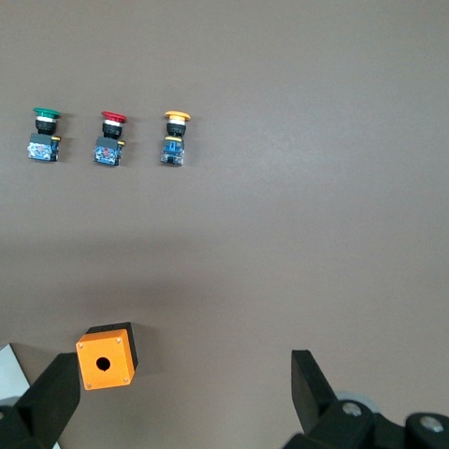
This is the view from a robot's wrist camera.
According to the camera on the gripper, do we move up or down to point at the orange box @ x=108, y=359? down
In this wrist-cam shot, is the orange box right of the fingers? no
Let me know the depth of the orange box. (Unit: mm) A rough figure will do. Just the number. 555
